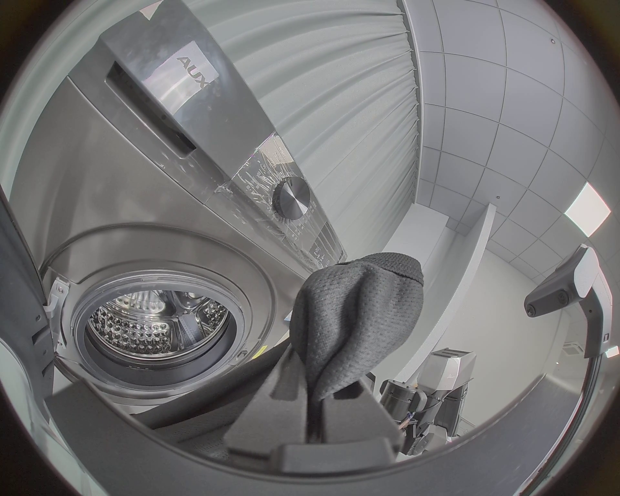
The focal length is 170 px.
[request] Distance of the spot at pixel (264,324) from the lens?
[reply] 35.3 cm.
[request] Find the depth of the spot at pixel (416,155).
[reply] 189.9 cm.
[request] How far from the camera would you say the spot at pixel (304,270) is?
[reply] 33.8 cm.
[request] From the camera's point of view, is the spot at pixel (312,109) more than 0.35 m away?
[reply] Yes.
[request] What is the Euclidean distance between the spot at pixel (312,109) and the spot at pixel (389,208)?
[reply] 162.6 cm.
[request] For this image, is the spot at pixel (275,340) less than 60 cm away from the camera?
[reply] Yes.
